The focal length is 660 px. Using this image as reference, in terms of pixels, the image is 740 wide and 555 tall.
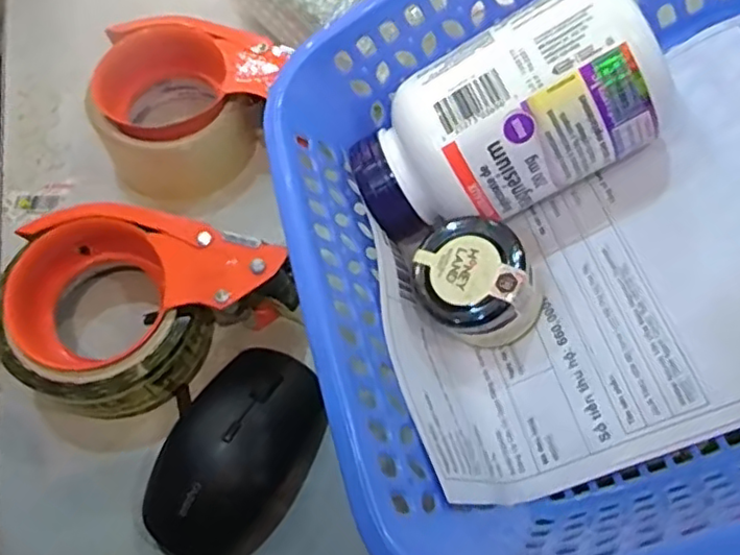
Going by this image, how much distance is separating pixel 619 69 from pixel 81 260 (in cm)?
28.3

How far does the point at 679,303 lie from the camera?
0.789 ft

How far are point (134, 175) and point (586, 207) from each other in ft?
0.959

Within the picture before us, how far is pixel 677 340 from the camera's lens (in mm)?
237

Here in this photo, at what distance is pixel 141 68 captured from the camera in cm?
39.8

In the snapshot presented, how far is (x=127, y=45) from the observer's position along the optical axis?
39.2 centimetres

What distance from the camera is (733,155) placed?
249 millimetres

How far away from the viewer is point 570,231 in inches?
10.66

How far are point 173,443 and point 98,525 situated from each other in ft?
0.183

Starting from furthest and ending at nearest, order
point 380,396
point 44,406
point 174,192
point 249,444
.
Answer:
point 174,192
point 44,406
point 249,444
point 380,396

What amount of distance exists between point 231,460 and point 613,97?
22.6cm

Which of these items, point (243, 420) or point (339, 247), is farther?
point (243, 420)

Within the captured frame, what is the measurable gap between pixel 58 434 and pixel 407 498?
226 mm

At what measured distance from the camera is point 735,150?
249 mm

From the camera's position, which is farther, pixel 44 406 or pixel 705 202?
pixel 44 406

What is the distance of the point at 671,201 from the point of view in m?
0.255

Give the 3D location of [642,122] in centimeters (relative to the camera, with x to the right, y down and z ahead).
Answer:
(9.5, -5.4, 23.0)

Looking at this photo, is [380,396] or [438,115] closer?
[380,396]

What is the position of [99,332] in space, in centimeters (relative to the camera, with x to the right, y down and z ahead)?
(-15.6, 3.2, 37.6)

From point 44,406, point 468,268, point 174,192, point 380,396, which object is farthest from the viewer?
point 174,192

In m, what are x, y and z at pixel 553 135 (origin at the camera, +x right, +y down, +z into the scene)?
(0.065, -0.050, 0.232)

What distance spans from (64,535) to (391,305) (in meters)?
0.208

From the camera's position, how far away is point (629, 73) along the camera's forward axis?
0.221m
